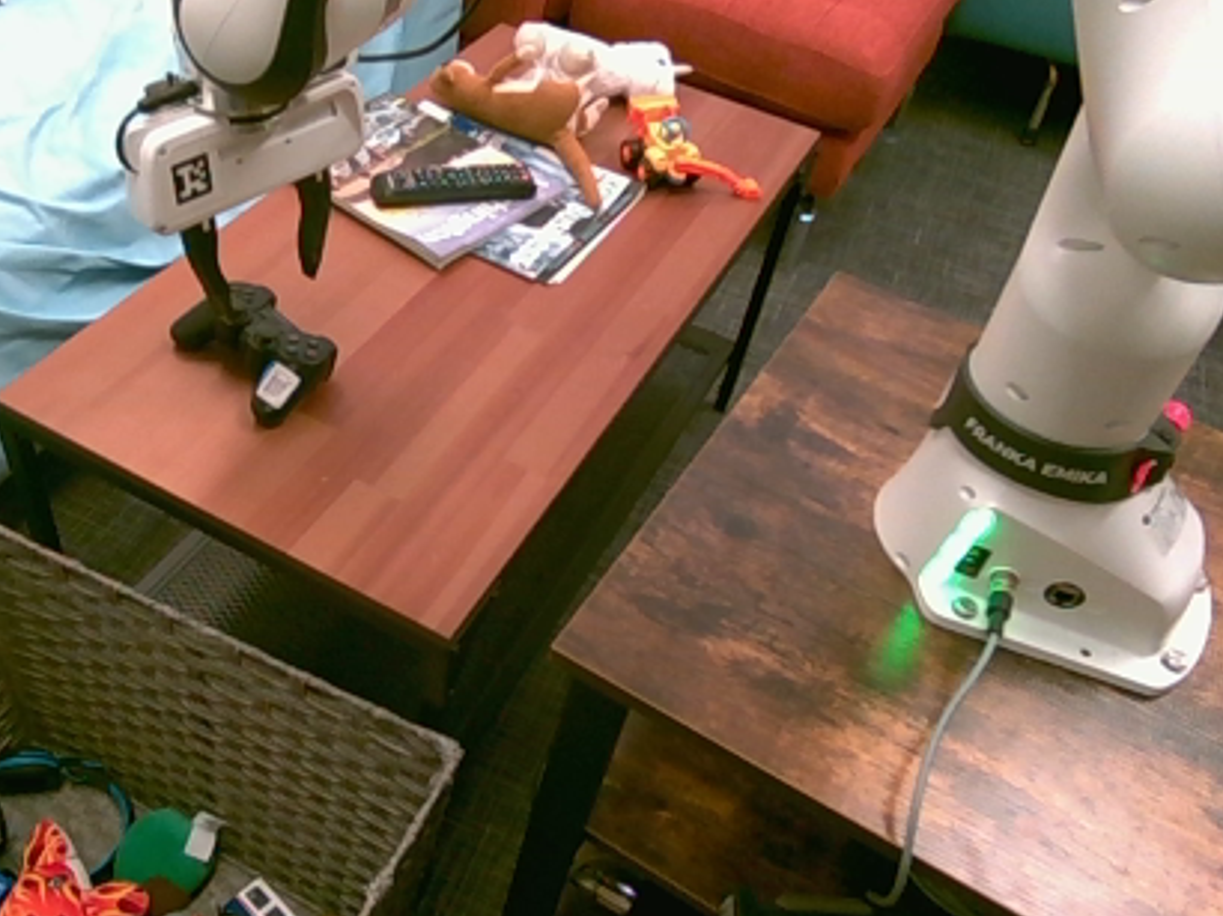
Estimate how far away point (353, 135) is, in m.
0.915
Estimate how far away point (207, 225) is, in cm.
86.7
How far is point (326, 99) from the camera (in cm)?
88.3
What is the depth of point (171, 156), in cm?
80.8
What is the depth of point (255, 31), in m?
0.655
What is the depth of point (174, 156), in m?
0.810
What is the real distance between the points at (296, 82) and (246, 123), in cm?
15.9
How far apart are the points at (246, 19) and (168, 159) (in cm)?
17.9
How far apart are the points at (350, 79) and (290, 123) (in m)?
0.056
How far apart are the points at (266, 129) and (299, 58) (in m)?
0.198
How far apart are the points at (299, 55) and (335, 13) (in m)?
0.033
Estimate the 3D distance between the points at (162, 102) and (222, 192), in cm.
7.8
